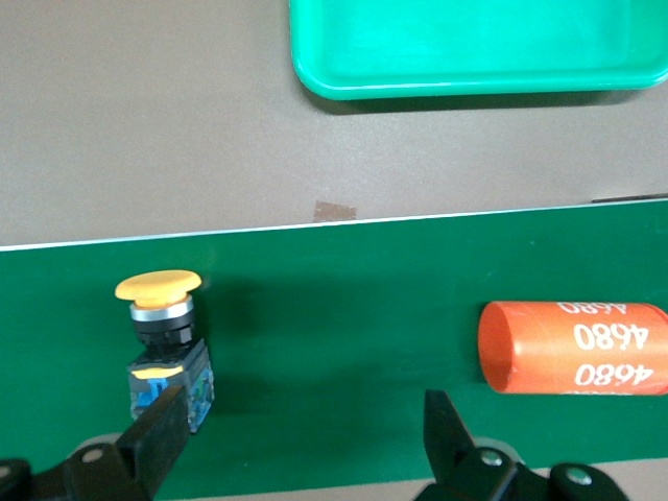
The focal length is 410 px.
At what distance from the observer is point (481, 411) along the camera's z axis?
0.225m

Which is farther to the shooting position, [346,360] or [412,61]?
[412,61]

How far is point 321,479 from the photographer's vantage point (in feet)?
0.737

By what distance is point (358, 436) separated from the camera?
22.4 cm

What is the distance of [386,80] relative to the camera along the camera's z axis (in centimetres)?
26.3

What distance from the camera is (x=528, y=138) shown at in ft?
0.934

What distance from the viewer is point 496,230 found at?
0.218 metres

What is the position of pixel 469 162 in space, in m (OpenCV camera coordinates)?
(0.094, -0.064, 0.285)

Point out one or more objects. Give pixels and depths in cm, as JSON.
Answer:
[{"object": "yellow button", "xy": [162, 334], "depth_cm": 18.8}]

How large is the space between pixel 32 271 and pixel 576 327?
0.900 feet

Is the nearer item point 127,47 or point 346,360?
point 346,360

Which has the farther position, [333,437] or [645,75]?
[645,75]

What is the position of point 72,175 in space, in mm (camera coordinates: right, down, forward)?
(-186, -54, 281)

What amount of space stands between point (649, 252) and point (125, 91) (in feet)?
1.124

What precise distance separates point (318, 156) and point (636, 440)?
259 millimetres

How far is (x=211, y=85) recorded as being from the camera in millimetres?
278

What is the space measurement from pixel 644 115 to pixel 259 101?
10.73 inches

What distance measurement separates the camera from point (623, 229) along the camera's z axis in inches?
8.65
